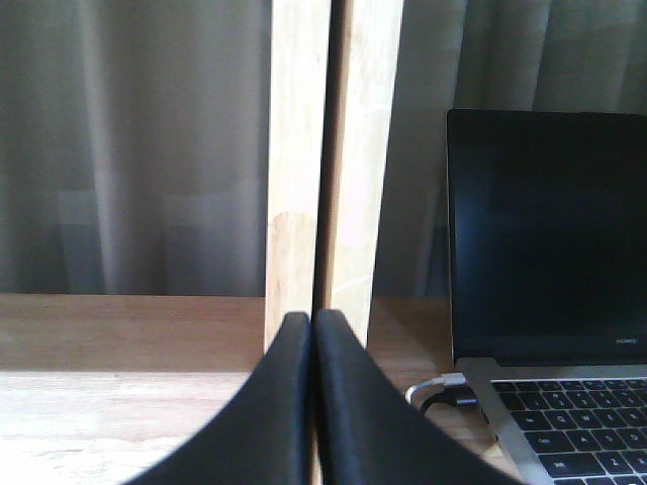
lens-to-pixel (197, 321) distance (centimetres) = 46.0
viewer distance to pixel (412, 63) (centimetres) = 53.0
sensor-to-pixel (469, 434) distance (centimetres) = 34.4
